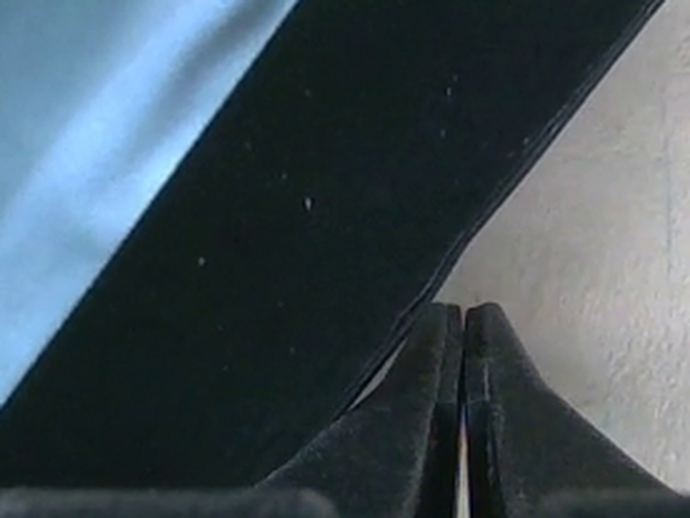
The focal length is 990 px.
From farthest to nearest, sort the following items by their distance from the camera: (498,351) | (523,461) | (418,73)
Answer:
(418,73), (498,351), (523,461)

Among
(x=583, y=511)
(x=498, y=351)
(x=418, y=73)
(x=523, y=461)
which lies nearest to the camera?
(x=583, y=511)

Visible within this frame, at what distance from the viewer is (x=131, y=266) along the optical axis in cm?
15.8

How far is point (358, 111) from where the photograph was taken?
145 mm

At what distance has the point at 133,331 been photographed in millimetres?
159

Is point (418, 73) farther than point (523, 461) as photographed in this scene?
Yes

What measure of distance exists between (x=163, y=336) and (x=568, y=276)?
64mm

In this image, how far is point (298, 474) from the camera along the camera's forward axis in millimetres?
87

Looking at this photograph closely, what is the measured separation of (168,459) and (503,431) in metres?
0.081

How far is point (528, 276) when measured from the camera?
155 mm

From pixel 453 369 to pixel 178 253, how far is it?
57 mm

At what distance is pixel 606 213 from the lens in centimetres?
15.2

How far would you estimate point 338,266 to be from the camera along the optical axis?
0.499ft

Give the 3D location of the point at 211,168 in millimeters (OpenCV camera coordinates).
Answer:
(-20, -14, 153)

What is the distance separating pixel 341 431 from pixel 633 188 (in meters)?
0.076

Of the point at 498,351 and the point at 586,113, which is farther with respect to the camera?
the point at 586,113

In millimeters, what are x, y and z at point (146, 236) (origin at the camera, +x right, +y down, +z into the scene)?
(-30, -4, 156)

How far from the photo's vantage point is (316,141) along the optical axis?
147mm

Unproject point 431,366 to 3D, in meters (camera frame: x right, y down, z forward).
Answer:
(0.010, 0.012, 0.114)

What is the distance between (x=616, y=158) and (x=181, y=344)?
0.074m

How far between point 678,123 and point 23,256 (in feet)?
0.341

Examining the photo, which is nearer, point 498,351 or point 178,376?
point 498,351

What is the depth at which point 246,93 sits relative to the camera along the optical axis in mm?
150
